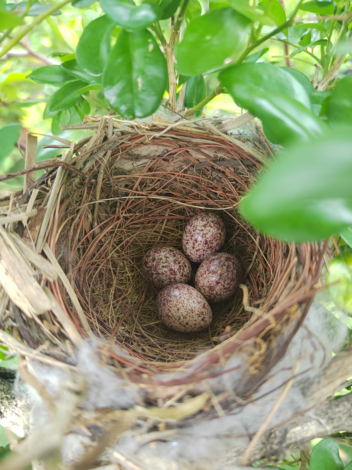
**Along its longest axis, how long is the twig near [267, 420], in millimetres? Return JSON.**
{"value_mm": 42}

**Which is further into the scene, the twig near [267, 420] or the green leaf near [273, 101]? Return JSON.**
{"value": "twig"}

**To pick up the twig near [267, 420], how wide is it across, in millimetres? Return JSON.**
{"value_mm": 2}

